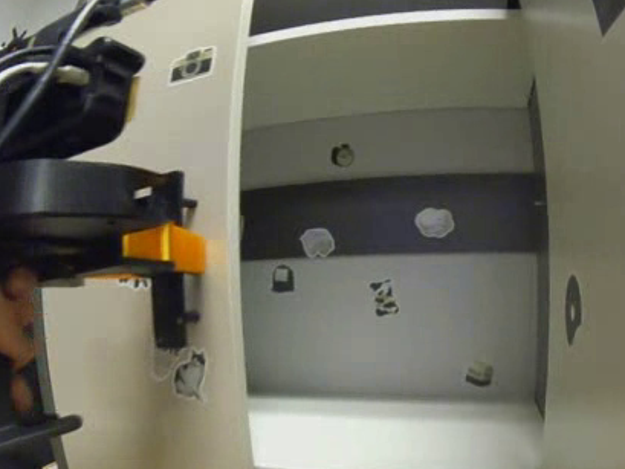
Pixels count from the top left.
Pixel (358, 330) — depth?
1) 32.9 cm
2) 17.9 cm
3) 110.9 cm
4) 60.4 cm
4)
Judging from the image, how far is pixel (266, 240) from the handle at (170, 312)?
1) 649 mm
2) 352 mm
2)
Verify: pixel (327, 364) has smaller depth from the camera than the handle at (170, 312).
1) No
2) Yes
1)
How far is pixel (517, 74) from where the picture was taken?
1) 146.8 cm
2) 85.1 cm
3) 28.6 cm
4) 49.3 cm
4)
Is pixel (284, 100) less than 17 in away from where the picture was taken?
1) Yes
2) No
2)
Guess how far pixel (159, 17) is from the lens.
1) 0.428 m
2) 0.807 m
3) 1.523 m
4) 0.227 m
1)
